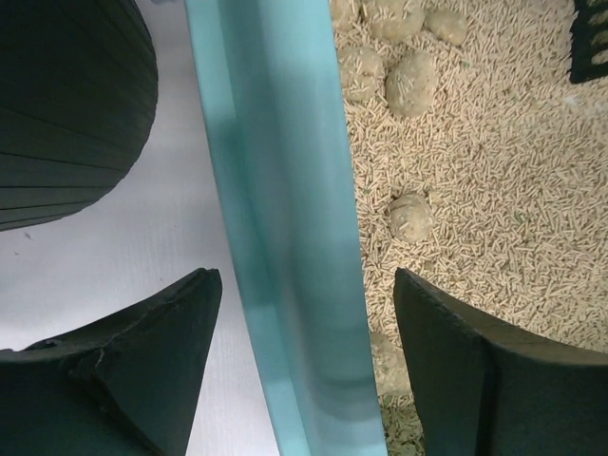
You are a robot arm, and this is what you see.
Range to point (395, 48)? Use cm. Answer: ~22.0 cm
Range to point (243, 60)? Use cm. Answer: ~12.6 cm
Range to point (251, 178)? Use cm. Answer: ~14.5 cm
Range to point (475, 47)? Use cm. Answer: ~22.2 cm
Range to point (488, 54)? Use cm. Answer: ~22.5 cm
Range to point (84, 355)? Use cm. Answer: ~6.3 cm
